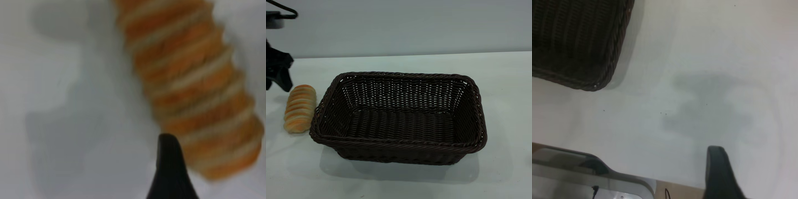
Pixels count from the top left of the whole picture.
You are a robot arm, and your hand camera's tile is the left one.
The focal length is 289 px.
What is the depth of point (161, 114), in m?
0.19
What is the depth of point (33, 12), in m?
0.21
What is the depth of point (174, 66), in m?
0.17
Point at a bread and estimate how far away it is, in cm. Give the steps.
Location: (186, 71)
Endpoints: (142, 89), (232, 51)
Size in the image = √((232 - 142)² + (89 - 51)²) = 98 px
Actual size ≈ 6.2 cm
Depth = focal length · actual size / size in the image = 289 · 6.2 / 98 = 18.3 cm
